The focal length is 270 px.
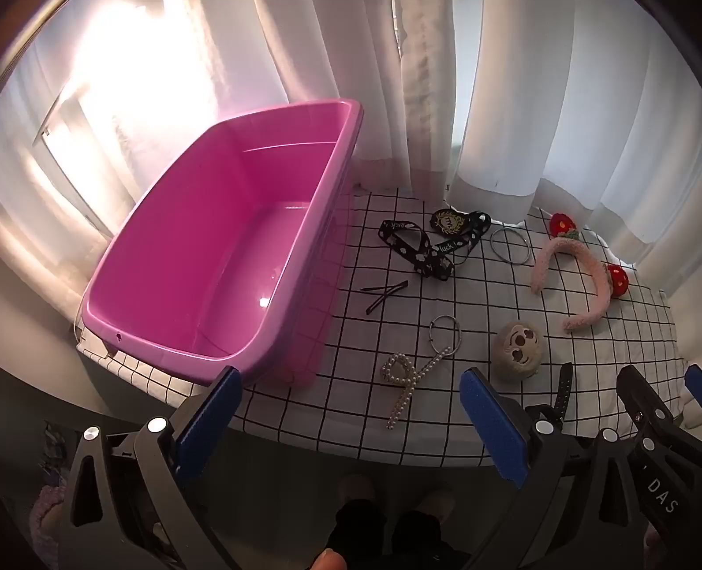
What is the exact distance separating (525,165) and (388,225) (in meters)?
0.23

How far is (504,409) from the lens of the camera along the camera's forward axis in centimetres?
7.5

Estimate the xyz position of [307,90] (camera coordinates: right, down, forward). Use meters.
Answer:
(-0.060, -0.269, 0.301)

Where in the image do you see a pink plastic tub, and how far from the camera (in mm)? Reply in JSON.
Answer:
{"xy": [219, 244], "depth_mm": 396}

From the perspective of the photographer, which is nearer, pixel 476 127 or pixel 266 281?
pixel 476 127

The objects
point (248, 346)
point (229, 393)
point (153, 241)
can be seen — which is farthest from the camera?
point (153, 241)

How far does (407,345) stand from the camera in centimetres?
31.6

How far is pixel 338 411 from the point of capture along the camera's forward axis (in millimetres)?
283

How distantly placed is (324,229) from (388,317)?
186mm

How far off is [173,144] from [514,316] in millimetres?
664

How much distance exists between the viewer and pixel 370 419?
27.4 centimetres

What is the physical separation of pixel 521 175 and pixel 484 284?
0.557ft

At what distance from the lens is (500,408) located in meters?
0.08

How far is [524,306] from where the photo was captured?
0.32m

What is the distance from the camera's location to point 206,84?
0.28 meters

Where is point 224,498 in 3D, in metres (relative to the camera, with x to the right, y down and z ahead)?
(-0.548, 0.911, 0.795)

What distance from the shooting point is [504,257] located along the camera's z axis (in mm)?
366

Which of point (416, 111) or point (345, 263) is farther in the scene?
point (345, 263)
